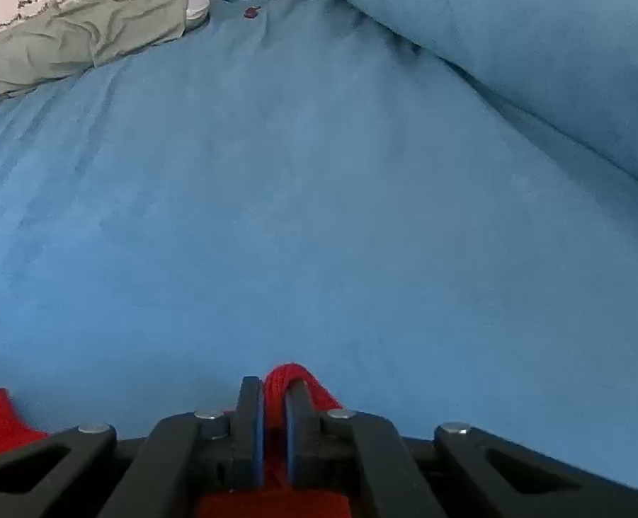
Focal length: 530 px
From where the picture was taken, the spot at pixel (443,22) is about fourteen inches away.
In this photo, of the spot at pixel (459,119) and the spot at pixel (263,100), the one closer to the camera is the spot at pixel (459,119).
Between the spot at pixel (619,107) and the spot at pixel (22,6), the one closer to the camera is the spot at pixel (619,107).
The estimated depth of the spot at pixel (262,105) from the camera is nineteen inches.
The spot at pixel (588,290) lies at roughly eight inches from the camera.
